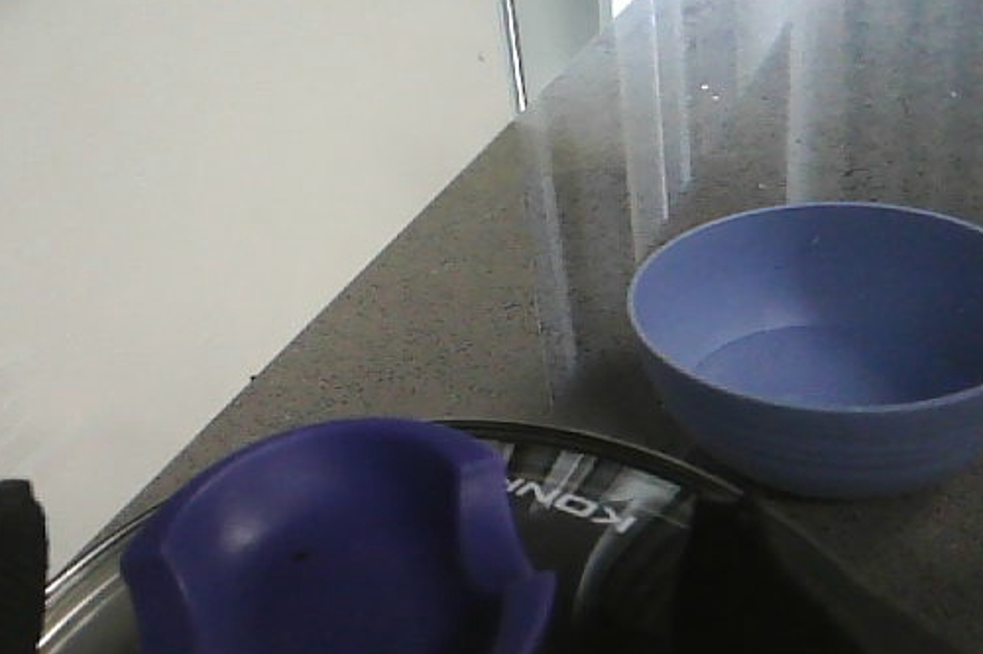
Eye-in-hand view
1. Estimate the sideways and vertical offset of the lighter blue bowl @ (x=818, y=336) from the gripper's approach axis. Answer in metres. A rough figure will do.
0.21 to the right, 0.11 down
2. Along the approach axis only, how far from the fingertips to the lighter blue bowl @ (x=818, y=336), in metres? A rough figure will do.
0.30
